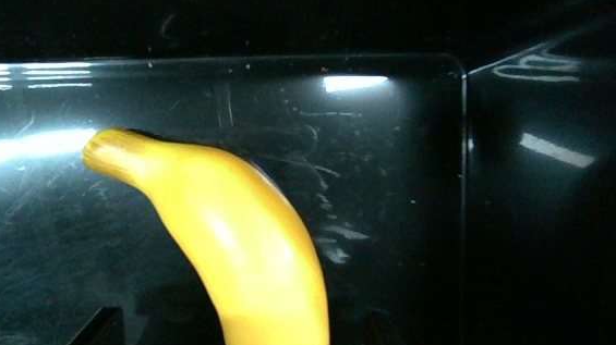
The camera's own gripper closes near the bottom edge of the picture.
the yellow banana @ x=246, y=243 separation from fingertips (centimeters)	5.6
